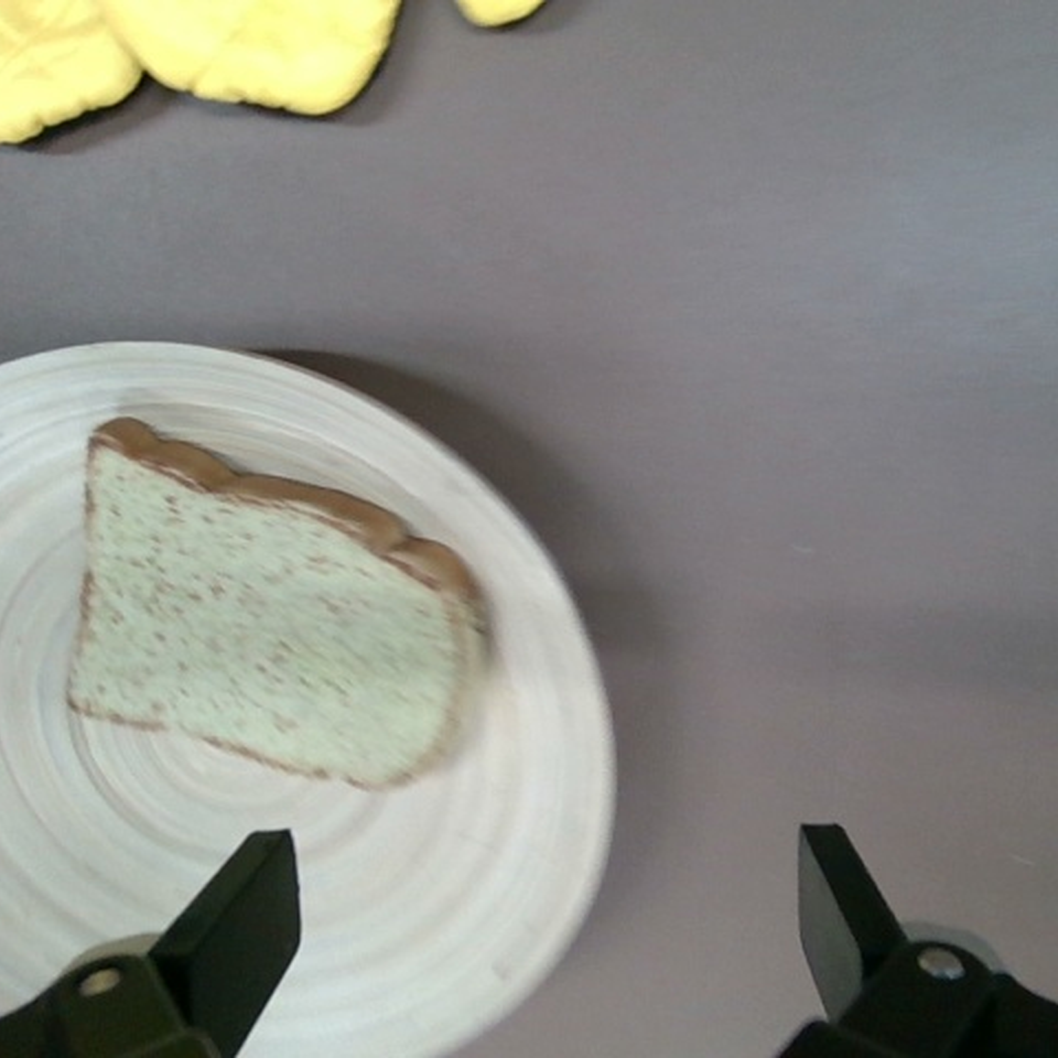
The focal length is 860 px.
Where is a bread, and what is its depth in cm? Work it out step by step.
Position in the image: (270, 618)
Opposite edges: (89, 561), (474, 667)
Apparent span = √((474 − 89)² + (667 − 561)²) = 399 px
Actual span ≈ 14.0 cm
Depth = focal length × actual span / apparent span = 860 × 14.0 / 399 = 30.2 cm
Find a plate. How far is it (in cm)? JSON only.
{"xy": [58, 832], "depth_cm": 34.3}
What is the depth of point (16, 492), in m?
0.30
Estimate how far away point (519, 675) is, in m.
0.30
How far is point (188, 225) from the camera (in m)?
0.30
